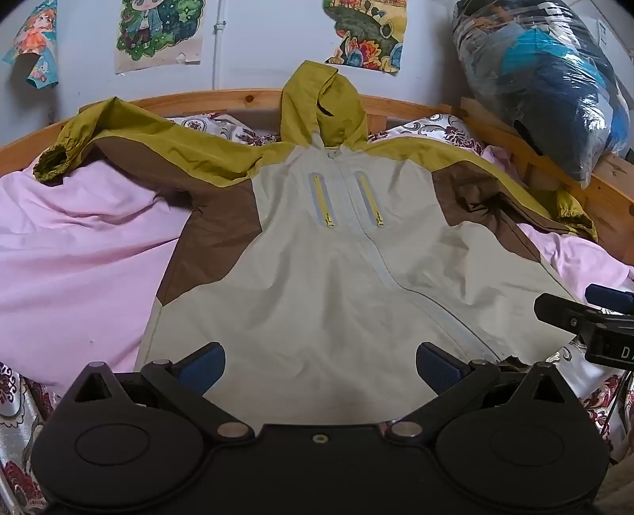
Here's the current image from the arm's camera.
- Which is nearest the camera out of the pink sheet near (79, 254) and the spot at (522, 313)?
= pink sheet near (79, 254)
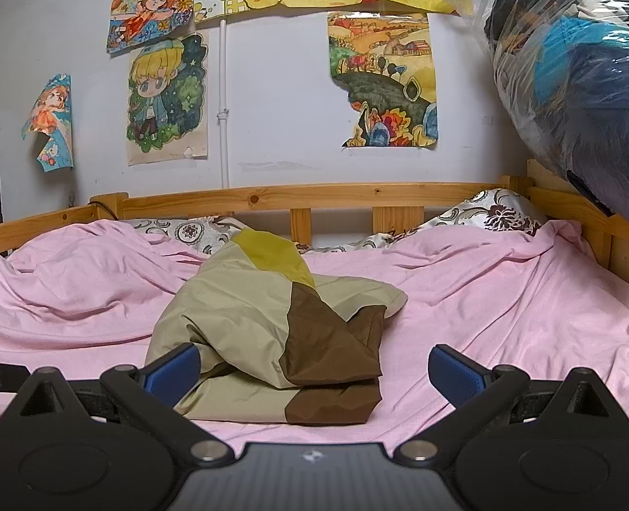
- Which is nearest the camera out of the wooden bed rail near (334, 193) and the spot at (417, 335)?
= spot at (417, 335)
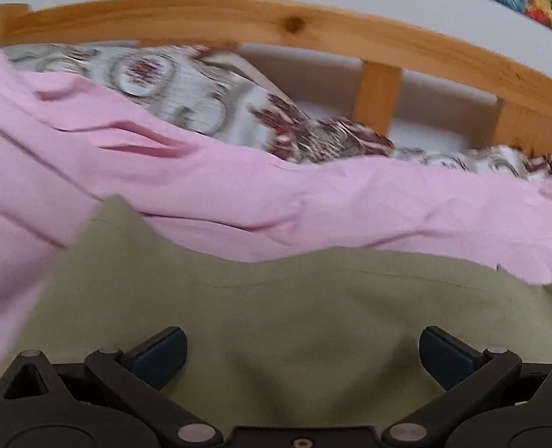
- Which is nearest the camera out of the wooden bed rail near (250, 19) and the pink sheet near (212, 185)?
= pink sheet
